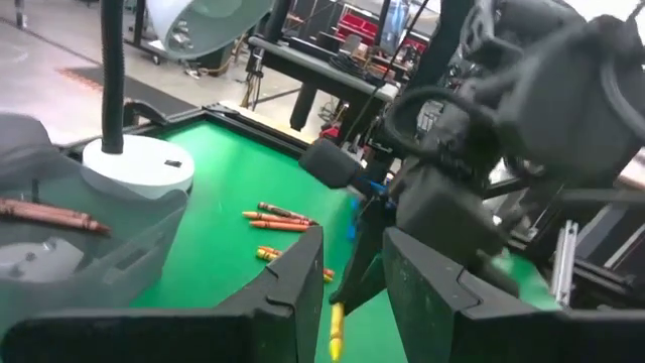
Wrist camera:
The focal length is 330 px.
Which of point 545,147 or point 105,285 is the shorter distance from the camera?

Point 545,147.

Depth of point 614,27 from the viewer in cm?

15.0 centimetres.

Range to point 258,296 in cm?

6.1 centimetres.

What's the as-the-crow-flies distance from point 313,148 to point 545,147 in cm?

13.8 centimetres.

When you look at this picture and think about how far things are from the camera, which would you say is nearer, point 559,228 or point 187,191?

Point 187,191.

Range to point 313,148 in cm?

23.3 centimetres.

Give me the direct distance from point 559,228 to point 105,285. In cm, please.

70.1 centimetres.

